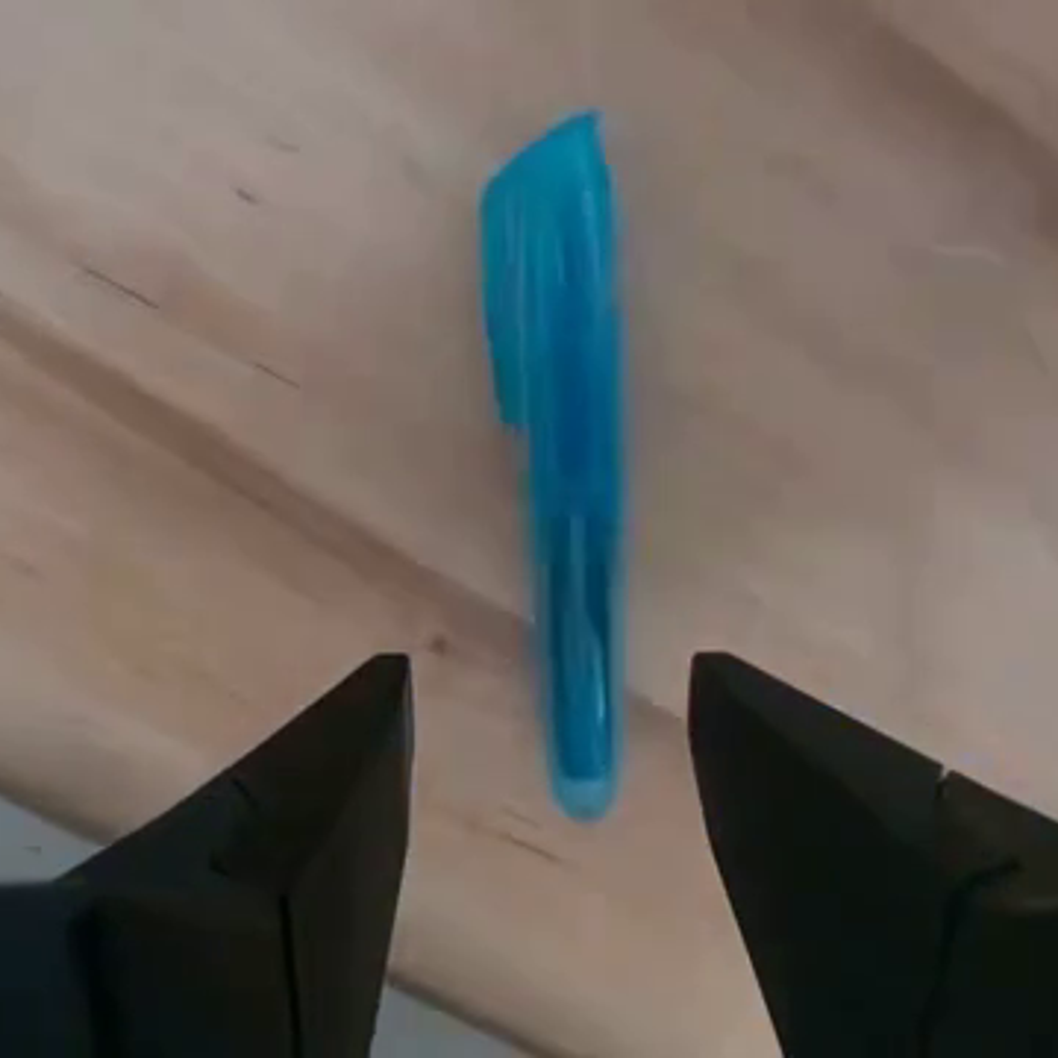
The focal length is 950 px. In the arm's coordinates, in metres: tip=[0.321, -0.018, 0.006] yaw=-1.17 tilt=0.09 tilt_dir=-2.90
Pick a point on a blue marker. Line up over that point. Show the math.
Blue marker: pixel (562, 442)
Spot straight below the gripper: (552, 638)
Gap right in the picture: about 0.000 m
Gap up in the picture: about 0.026 m
Picture right, in the arm's axes = (cos(yaw), sin(yaw)) = (cos(-1.17), sin(-1.17)) = (0.390, -0.921)
Picture up, in the arm's axes = (-sin(yaw), cos(yaw)) = (0.921, 0.390)
Move = gap right * picture right + gap up * picture up = 0.000 * (0.390, -0.921) + 0.026 * (0.921, 0.390) = (0.024, 0.010) m
Goal = tip + move = (0.321, -0.018) + (0.024, 0.010) = (0.345, -0.008) m
Length of the move = sqrt(0.024^2 + 0.010^2) = 0.026 m
Lined up to begin with (within 0.02 m)? 0.026 >= 0.02, so no
